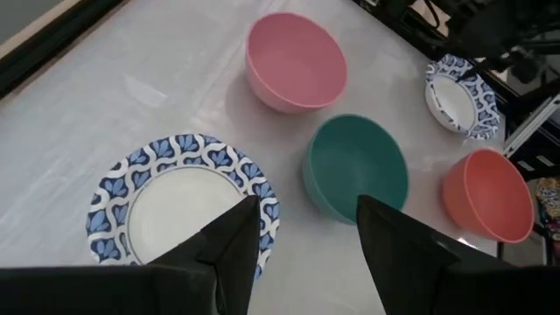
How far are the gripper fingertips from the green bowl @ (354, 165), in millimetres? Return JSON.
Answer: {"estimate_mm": 333}
